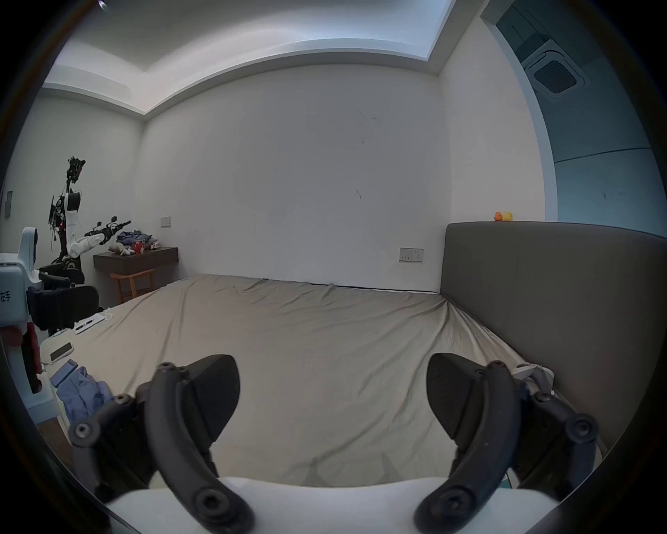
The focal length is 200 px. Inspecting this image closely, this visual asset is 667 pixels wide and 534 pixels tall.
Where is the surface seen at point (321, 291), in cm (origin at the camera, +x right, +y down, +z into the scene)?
(-7.4, 15.0, 123.5)

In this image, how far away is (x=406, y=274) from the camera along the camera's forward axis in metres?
1.325

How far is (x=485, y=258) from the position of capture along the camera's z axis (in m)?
0.766

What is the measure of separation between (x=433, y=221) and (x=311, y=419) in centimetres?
133.2

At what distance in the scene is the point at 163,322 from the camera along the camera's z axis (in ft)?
2.107

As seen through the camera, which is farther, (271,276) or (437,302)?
(271,276)

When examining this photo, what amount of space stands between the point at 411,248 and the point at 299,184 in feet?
2.896

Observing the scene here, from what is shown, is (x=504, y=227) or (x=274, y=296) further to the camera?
(x=274, y=296)

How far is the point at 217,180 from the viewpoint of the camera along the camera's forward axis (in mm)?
1303

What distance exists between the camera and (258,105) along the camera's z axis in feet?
3.804

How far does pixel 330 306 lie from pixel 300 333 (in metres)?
0.317

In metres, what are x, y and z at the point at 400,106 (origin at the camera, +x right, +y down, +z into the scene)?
(0.496, -1.190, 1.091)

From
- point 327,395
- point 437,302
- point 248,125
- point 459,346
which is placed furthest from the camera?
point 248,125

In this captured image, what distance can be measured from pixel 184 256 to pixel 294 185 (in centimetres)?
118.6

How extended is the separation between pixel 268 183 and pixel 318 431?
1.419 m

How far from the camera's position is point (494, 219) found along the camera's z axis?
733 millimetres

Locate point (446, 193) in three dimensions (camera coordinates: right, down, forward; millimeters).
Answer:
(803, -527, 1191)

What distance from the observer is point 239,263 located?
1.414 metres

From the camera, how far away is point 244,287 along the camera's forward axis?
1208 mm

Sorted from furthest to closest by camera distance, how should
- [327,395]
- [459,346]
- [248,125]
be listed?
[248,125]
[459,346]
[327,395]

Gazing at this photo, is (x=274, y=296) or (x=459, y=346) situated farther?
(x=274, y=296)

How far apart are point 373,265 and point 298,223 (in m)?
0.589

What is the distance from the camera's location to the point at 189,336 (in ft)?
1.962
